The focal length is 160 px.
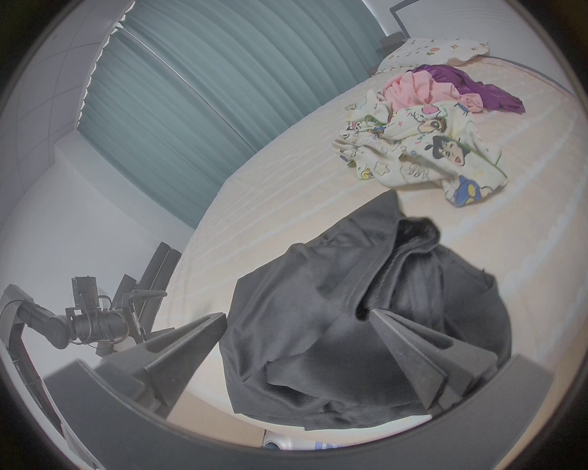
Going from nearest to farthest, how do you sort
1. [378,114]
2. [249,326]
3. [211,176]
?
[249,326] → [378,114] → [211,176]

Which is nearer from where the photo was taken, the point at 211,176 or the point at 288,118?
the point at 288,118

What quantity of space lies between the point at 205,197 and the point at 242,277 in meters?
2.035

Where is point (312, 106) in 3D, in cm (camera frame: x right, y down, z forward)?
(17.5, -117.9, 120.2)

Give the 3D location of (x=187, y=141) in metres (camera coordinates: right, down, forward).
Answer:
(-1.145, -1.015, 1.360)

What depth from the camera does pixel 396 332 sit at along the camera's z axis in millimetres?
61

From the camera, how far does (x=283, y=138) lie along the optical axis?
925mm

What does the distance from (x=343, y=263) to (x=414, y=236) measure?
7.9 cm

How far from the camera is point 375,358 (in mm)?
98

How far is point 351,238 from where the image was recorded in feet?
0.602

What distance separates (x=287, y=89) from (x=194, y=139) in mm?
1060

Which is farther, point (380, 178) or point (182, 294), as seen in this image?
point (182, 294)

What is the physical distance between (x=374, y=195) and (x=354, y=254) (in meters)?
0.110

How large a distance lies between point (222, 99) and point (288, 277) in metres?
1.713

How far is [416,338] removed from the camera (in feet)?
0.167

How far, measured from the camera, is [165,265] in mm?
1738

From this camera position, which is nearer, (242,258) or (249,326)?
(249,326)

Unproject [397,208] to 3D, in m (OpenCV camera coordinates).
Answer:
(0.119, -0.031, 0.160)

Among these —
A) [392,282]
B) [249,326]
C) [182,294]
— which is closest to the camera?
[392,282]

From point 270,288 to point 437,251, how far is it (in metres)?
0.195

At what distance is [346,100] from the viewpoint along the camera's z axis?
67.1cm

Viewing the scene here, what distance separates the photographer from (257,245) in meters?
0.341

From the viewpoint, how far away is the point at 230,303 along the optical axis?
0.284m
